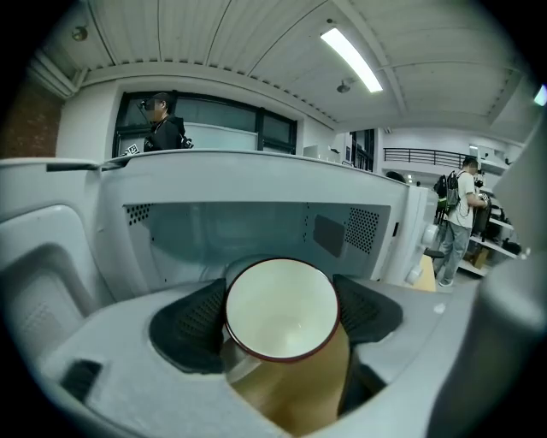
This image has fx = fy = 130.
Q: What is the depth value of pixel column 340, row 111?
A: 2281 millimetres
Q: At what distance from the camera does pixel column 293, row 162 appear?
A: 88 millimetres
Q: Report the depth value at pixel column 213, row 254.
A: 311 millimetres
Q: From this vantage point, how far off is pixel column 288, row 145?
A: 2635 millimetres
Q: Find the distance between pixel column 249, row 211 and the camera.
A: 358 millimetres
Q: Please compute the straight-line distance between pixel column 293, row 162 and pixel column 340, row 111.
A: 3569 millimetres
Q: Does the camera see pixel column 167, row 253 at a greater distance than pixel column 230, row 278?
A: No
Q: Give me the direct distance from pixel column 167, row 253 to pixel column 213, row 254.
A: 162 millimetres
